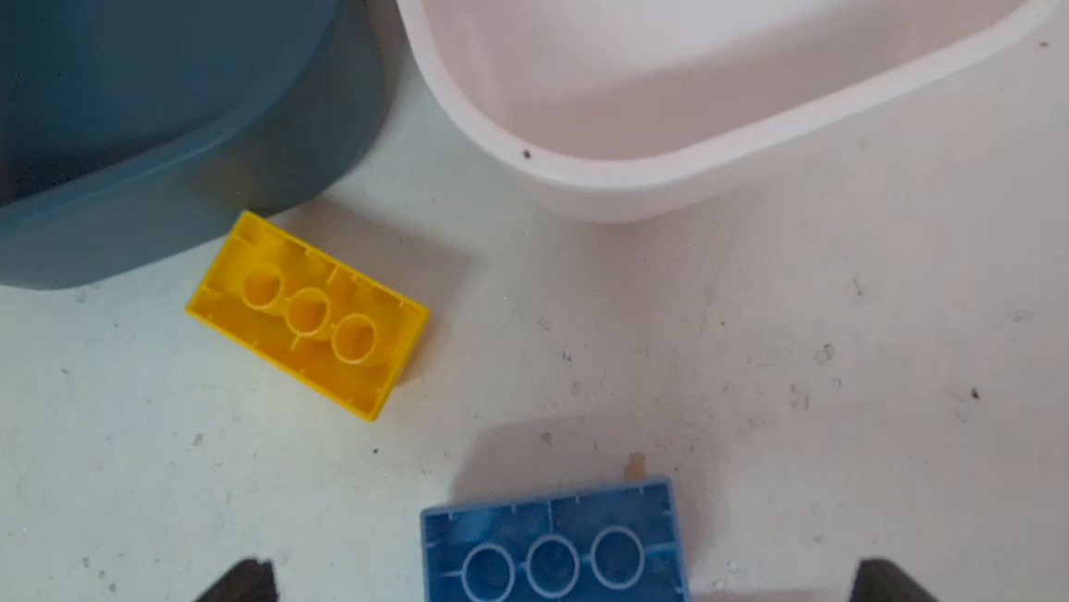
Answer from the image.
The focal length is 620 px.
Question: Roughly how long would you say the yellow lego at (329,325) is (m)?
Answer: 0.064 m

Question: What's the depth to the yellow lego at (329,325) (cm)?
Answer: 17.3 cm

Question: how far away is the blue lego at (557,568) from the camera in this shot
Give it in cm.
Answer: 15.7 cm

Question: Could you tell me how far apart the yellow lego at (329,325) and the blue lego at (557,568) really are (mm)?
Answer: 86 mm

